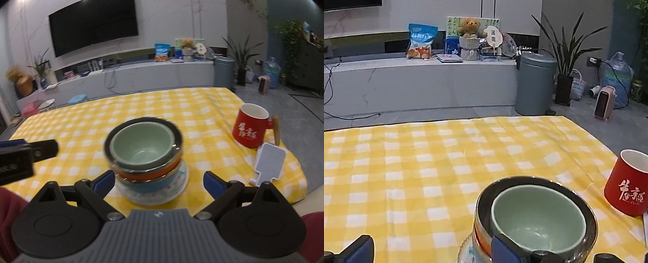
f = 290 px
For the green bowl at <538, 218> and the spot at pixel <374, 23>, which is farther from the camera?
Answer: the spot at pixel <374, 23>
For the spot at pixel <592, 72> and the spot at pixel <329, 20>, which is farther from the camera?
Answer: the spot at pixel <592, 72>
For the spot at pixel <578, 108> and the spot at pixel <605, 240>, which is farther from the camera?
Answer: the spot at pixel <578, 108>
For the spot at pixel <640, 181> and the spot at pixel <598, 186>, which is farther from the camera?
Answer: the spot at pixel <598, 186>
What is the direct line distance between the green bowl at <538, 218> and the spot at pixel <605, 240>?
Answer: approx. 6.7 inches
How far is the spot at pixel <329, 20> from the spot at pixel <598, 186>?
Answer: approx. 74.2 inches
